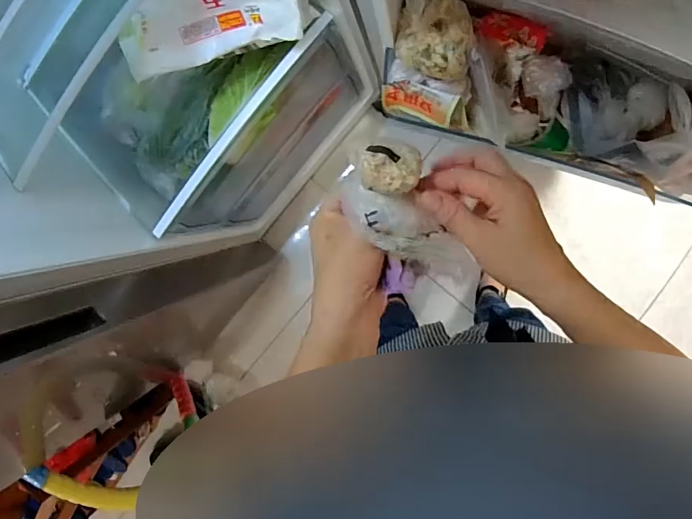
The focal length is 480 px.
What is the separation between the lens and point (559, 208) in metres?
1.243

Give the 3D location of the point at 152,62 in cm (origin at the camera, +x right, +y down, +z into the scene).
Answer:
(-26.4, -26.0, 56.8)

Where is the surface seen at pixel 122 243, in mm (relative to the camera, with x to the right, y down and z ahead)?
(-353, -19, 699)

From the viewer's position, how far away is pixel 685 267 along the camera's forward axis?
1.231 meters

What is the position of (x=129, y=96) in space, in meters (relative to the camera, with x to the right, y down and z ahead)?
(-0.430, -0.312, 0.833)

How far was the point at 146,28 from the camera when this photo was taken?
21.55 inches

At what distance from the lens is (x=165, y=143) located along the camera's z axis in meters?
0.800

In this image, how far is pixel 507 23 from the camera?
450mm

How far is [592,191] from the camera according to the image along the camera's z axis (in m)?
1.204

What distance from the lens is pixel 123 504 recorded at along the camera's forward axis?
2.263ft

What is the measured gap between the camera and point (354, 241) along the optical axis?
0.332 m

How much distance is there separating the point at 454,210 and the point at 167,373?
1285mm

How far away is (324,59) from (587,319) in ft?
2.250

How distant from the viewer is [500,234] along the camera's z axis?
30.9 centimetres
